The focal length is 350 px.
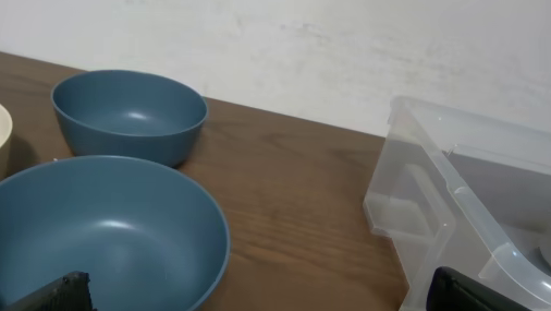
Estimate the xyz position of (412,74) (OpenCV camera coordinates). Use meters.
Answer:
(0.218, -0.129, 0.585)

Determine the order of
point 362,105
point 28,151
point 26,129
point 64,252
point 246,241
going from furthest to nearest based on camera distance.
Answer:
point 362,105
point 26,129
point 28,151
point 246,241
point 64,252

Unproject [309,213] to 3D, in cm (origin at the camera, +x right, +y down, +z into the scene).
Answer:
(3.8, 6.5, 40.0)

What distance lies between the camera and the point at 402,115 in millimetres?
359

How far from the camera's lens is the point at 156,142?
1.137 feet

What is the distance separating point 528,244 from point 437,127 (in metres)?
0.195

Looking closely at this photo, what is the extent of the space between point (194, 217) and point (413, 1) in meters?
0.454

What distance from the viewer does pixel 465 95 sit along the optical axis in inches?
23.66

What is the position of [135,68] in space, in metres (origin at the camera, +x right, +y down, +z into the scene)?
(-0.234, -0.146, 0.580)

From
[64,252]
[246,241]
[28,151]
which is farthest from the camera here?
[28,151]

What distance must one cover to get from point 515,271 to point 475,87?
1.588ft

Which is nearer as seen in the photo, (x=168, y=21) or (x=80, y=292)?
(x=80, y=292)

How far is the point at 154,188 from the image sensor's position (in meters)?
0.307

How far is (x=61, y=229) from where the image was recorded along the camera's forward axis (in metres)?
0.280

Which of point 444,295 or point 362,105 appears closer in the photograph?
point 444,295

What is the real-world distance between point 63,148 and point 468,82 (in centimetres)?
59.8

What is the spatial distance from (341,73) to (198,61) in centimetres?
23.3

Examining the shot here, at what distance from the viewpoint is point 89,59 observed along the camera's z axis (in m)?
0.573

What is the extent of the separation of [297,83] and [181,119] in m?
0.223

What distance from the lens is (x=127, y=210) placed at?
0.308 meters

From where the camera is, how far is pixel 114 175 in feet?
0.998

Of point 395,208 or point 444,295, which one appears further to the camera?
point 395,208

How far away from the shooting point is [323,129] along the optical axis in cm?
60.9
